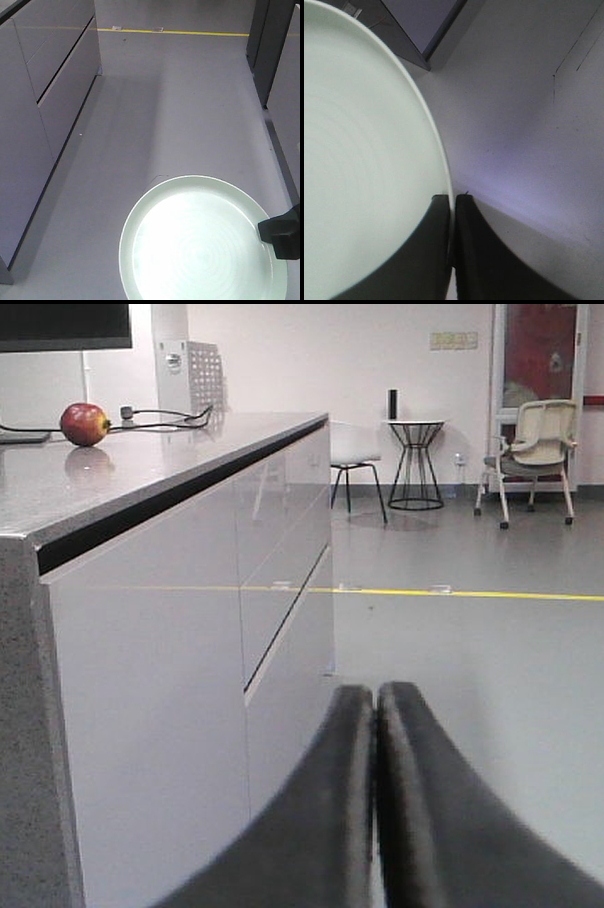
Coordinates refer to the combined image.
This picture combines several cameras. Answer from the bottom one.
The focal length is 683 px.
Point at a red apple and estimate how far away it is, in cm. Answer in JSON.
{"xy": [83, 423], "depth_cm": 119.1}
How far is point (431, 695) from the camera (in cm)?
233.0
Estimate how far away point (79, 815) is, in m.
0.63
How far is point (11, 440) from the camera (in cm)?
128.1
